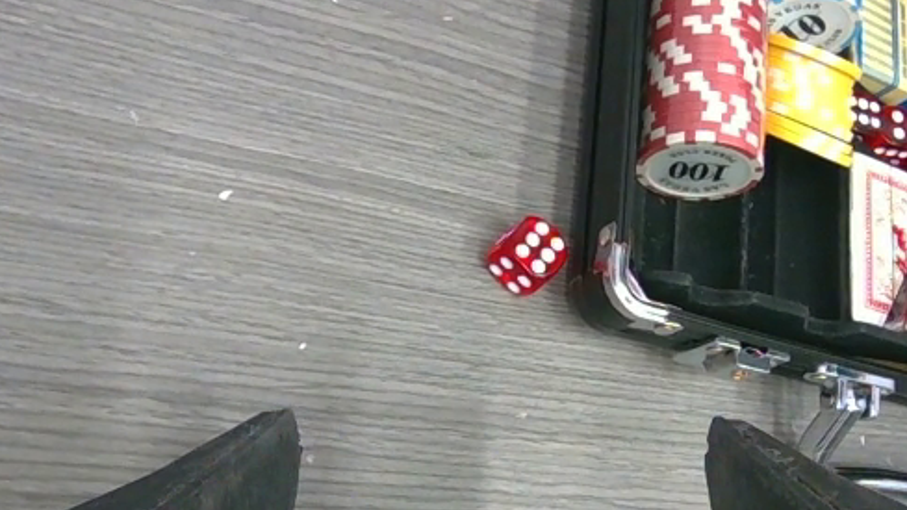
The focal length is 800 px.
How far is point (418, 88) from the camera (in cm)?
24.8
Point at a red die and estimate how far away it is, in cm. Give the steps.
Location: (527, 256)
Opposite edges: (501, 282), (555, 229)
Size in the image = √((555 − 501)² + (282 − 229)²) = 76 px
Actual size ≈ 2.3 cm
Depth = focal length × actual size / size in the image = 800 × 2.3 / 76 = 24.2 cm
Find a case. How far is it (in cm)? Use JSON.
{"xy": [713, 293], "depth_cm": 23.6}
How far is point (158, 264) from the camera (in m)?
0.205
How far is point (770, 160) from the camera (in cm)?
29.4
